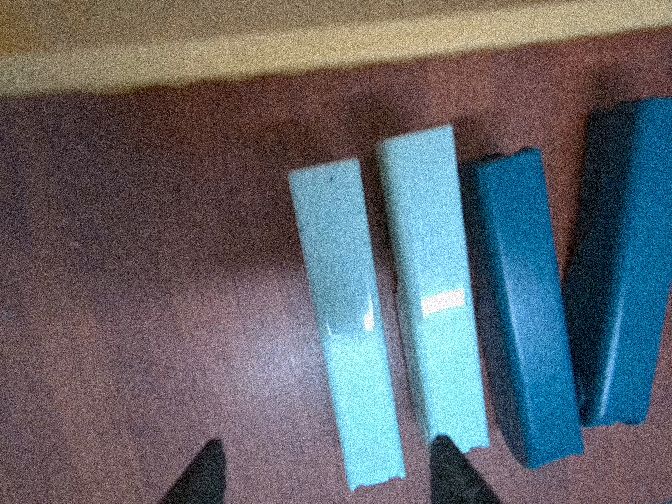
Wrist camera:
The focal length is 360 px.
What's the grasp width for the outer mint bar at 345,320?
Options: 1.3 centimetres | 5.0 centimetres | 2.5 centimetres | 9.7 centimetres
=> 2.5 centimetres
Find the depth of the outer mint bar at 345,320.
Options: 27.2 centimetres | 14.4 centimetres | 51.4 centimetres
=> 14.4 centimetres
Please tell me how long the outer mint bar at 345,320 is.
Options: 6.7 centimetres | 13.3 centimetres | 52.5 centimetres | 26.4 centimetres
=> 13.3 centimetres
